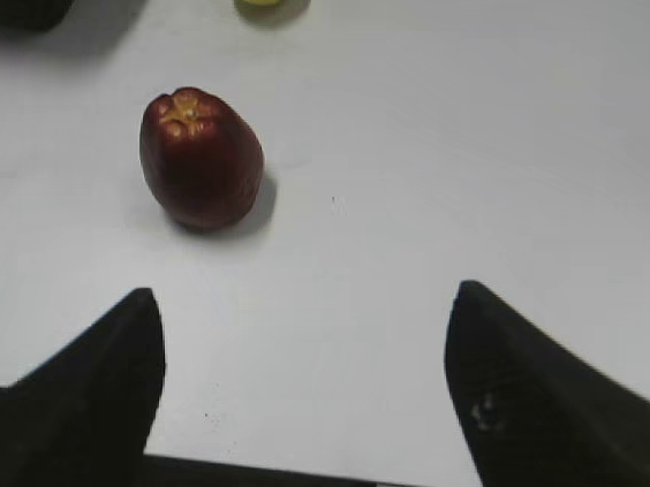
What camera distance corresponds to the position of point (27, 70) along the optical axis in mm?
419

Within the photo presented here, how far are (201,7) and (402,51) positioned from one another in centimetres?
16.8

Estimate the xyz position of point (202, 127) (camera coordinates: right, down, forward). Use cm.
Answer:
(-6.7, -6.3, 30.4)

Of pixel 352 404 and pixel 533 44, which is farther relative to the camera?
pixel 533 44

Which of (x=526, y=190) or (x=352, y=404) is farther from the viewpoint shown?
(x=526, y=190)

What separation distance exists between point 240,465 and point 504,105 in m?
0.303

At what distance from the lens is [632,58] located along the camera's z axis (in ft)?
1.446

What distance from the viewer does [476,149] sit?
0.399m

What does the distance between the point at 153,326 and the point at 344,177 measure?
28.4cm

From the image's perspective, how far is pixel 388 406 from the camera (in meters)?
0.319

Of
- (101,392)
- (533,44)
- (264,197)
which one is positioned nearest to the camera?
(101,392)

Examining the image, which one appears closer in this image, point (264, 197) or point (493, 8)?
point (264, 197)

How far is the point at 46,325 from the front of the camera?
335mm

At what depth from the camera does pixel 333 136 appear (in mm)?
400

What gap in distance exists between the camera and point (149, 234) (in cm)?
36.2

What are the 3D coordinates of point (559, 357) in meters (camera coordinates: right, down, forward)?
(0.036, 0.018, 0.090)

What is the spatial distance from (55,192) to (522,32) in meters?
0.371

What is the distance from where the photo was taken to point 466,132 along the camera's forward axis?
0.405 meters

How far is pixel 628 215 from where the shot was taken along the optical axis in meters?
0.379

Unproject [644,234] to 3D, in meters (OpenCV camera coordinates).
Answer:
(0.207, -0.006, 0.373)

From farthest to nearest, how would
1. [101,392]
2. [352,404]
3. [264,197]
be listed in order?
[264,197] → [352,404] → [101,392]

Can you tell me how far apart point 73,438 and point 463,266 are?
0.305 metres

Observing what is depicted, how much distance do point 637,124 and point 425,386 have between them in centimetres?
25.3
